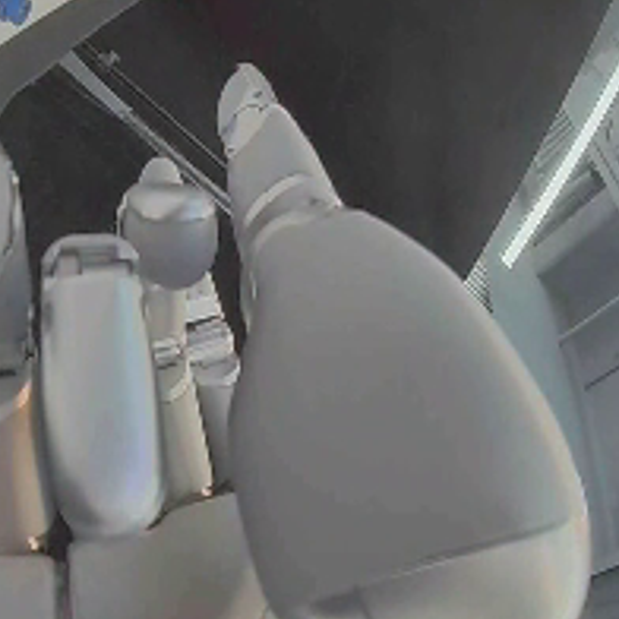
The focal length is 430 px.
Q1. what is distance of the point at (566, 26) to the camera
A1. The point at (566, 26) sits about 109.2 centimeters away.

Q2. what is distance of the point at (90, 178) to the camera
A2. The point at (90, 178) sits about 74.2 centimeters away.

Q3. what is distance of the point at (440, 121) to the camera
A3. The point at (440, 121) sits about 116.3 centimeters away.

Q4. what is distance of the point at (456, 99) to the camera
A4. The point at (456, 99) sits about 114.0 centimeters away.

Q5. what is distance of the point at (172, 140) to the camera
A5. The point at (172, 140) sits about 92.1 centimeters away.

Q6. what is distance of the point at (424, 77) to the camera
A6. The point at (424, 77) sits about 110.1 centimeters away.

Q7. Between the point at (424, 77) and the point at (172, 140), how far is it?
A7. Roughly 70.8 centimeters.

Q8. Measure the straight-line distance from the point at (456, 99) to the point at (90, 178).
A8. It comes to 99.6 centimeters.

